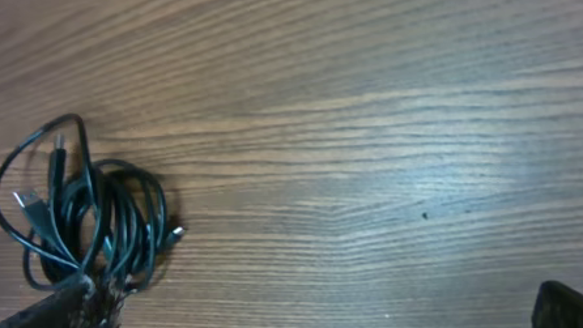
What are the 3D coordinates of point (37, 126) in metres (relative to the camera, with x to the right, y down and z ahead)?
(-0.221, -0.034, 0.389)

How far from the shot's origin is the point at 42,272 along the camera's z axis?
0.364 m

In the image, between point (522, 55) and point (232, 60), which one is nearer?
point (522, 55)

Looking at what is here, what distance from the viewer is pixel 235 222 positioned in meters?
0.305

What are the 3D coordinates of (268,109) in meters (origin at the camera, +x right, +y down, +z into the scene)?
(-0.016, -0.040, 0.306)

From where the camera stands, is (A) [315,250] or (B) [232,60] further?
(B) [232,60]

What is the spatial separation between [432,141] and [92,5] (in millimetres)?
318

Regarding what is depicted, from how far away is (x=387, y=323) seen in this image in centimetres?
25.8

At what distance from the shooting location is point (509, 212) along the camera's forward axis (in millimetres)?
239

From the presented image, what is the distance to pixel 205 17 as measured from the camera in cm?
33.8

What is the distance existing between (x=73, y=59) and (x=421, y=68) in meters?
0.299

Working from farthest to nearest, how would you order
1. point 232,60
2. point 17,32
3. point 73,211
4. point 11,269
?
1. point 17,32
2. point 11,269
3. point 73,211
4. point 232,60

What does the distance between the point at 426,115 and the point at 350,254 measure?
10.1 centimetres

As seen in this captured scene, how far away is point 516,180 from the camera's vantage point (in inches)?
9.42

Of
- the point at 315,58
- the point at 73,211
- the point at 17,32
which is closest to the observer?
the point at 315,58

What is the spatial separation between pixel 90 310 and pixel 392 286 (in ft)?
0.666

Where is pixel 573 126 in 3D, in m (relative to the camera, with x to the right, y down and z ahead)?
(0.164, -0.022, 0.231)

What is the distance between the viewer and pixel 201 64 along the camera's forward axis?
1.093 feet

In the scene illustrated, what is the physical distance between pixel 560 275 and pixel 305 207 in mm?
157

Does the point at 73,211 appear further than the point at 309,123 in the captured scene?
Yes

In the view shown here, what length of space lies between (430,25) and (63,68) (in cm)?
31.5

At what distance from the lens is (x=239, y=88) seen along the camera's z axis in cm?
31.8

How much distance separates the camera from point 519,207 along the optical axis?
0.778 ft
